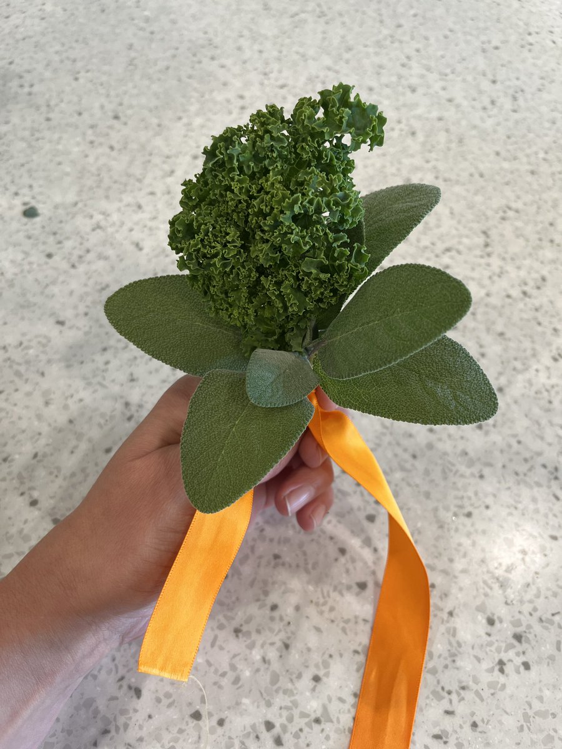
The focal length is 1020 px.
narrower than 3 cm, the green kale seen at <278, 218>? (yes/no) No.
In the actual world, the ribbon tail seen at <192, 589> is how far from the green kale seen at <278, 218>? 14.5 cm.
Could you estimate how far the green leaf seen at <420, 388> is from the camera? 36.3 cm.
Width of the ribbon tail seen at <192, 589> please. 2.0 cm.
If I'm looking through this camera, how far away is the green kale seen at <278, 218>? 33.9 cm.
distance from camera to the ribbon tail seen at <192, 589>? 38.5 cm.
